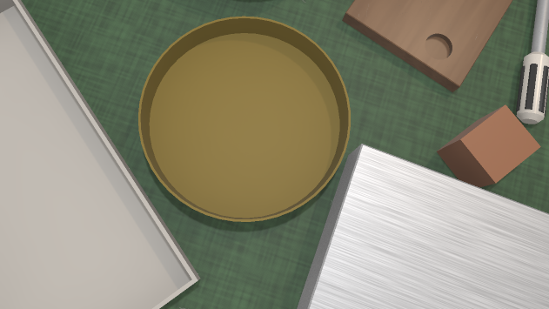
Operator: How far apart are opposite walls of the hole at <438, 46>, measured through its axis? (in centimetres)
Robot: 1.7 cm
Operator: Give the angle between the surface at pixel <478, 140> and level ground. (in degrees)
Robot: 0 degrees
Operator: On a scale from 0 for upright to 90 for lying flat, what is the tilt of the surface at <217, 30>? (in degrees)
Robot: 6 degrees
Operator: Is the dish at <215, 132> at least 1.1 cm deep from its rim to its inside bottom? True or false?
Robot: true
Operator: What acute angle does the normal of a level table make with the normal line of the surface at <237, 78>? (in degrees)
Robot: 0 degrees
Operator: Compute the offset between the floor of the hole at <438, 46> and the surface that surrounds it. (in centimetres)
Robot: 0.5 cm
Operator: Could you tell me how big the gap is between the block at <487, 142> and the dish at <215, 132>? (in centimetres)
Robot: 5.7 cm
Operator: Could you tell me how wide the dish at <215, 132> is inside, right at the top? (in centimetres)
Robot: 11.5 cm
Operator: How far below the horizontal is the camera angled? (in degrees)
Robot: 79 degrees
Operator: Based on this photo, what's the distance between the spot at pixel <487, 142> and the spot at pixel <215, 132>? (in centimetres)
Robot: 15.1 cm
